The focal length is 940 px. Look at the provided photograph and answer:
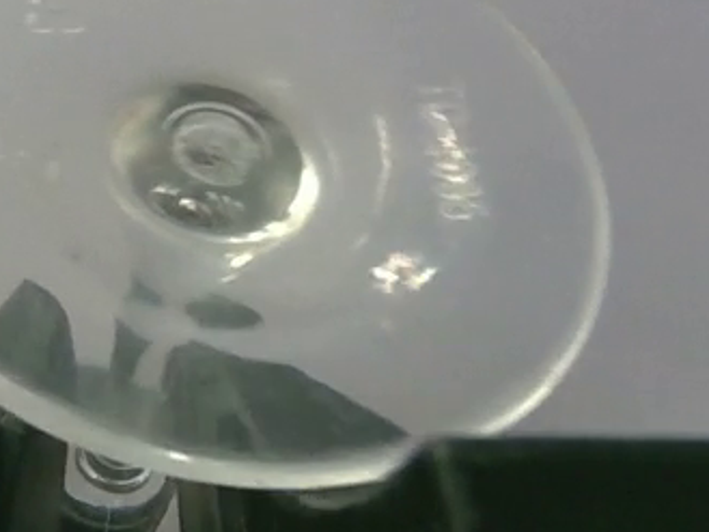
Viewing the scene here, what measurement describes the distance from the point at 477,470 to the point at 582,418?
0.605m

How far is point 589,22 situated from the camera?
0.534 meters

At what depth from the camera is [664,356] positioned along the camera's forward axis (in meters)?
0.612

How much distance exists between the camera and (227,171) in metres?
0.100

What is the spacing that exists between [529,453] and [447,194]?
0.220ft

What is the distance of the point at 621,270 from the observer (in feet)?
1.929

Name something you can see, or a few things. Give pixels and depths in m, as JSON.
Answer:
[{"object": "stem", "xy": [216, 151], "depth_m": 0.100}]

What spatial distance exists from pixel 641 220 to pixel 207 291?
51.6cm

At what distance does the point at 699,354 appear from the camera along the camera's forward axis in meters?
0.613

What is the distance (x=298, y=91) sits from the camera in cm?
10.4

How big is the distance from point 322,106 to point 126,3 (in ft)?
0.080

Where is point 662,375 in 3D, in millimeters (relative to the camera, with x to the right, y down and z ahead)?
(176, 63, 616)

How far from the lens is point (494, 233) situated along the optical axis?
102 mm

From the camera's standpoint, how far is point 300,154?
0.337 ft

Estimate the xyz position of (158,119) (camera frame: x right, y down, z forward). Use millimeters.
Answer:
(-21, -16, 98)
